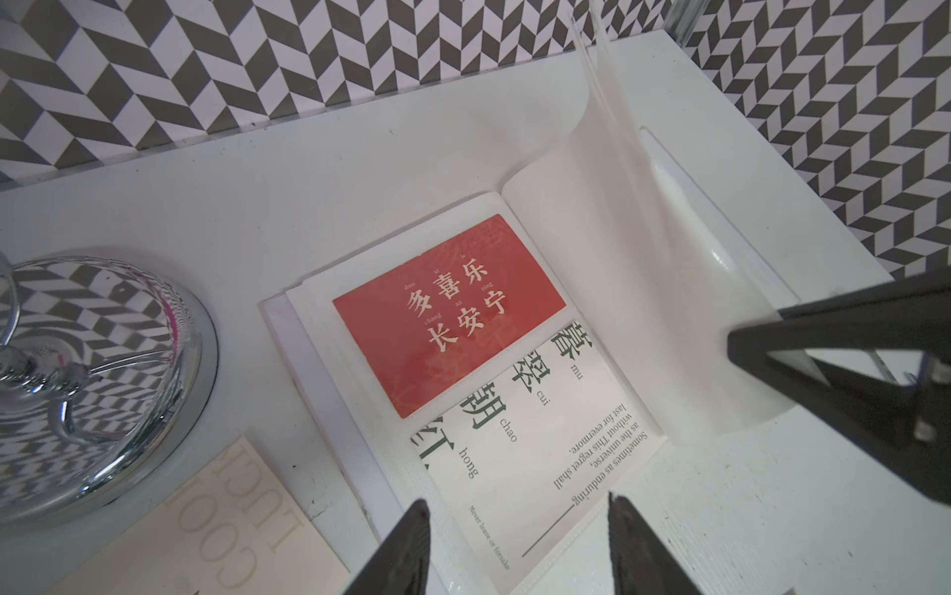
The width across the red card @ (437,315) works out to 10 centimeters.
